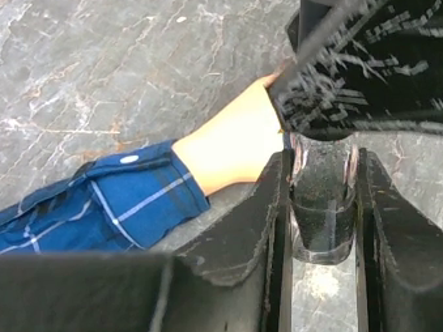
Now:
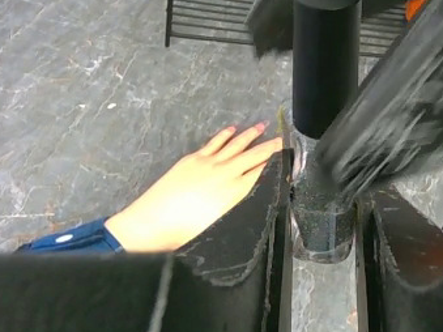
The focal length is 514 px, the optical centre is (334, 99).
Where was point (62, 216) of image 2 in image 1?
[127, 135]
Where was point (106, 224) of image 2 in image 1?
[174, 147]
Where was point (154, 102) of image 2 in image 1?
[227, 18]
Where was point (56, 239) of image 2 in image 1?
[121, 160]
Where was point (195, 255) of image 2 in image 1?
on the gripper
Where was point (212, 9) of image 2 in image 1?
out of view
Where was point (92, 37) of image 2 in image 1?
out of view
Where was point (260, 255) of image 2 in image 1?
on the gripper
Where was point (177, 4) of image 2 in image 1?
out of view
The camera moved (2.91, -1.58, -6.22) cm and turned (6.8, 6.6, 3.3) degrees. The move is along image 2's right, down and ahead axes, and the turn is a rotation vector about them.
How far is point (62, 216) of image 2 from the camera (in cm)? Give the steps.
Match in image 1: (127, 135)
Lens distortion: small
Without the rotation = (127, 135) rotated by (-6.8, -6.6, -3.3) degrees = (55, 216)
Disparity in x = 55 - 62 = -7 px, too small to triangulate
Estimated depth ~ 44.1 cm
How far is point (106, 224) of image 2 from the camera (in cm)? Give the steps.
Match in image 1: (174, 147)
Lens distortion: small
Without the rotation = (174, 147) rotated by (-6.8, -6.6, -3.3) degrees = (107, 225)
Disparity in x = 107 - 106 = 1 px, too small to triangulate
Estimated depth ~ 40.5 cm
